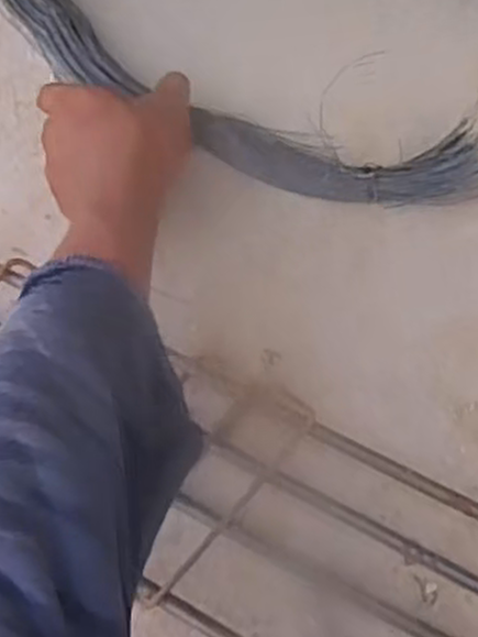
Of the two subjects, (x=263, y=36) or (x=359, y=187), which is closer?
(x=359, y=187)

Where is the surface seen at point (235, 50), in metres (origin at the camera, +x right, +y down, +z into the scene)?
(-0.003, -0.206, 0.648)

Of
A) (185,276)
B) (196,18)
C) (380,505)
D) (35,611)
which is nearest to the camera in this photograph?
(35,611)

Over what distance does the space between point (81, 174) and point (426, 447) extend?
0.27 metres

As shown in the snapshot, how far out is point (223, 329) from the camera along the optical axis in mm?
585

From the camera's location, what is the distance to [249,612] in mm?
541

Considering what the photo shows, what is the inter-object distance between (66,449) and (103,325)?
83 millimetres

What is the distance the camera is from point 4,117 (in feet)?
2.15

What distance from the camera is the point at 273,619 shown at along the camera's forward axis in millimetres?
539

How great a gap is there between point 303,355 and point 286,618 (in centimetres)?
15.9

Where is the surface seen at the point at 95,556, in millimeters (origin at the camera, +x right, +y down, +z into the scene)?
(-48, 80, 310)

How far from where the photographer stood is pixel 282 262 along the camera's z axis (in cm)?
60.0

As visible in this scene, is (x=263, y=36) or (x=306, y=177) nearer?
(x=306, y=177)

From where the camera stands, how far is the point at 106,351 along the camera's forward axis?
1.288 feet

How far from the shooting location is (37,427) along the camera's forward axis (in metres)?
0.33

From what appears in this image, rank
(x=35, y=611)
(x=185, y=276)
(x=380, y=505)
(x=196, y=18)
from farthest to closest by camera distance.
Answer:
(x=196, y=18)
(x=185, y=276)
(x=380, y=505)
(x=35, y=611)

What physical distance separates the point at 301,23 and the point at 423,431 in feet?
1.07

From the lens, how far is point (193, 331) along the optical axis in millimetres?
583

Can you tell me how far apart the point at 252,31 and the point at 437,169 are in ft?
0.64

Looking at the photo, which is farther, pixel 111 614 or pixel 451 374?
pixel 451 374

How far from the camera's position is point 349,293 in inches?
23.16

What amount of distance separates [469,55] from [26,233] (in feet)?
1.15

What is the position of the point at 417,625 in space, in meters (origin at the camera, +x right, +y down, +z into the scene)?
(0.104, 0.178, 0.518)
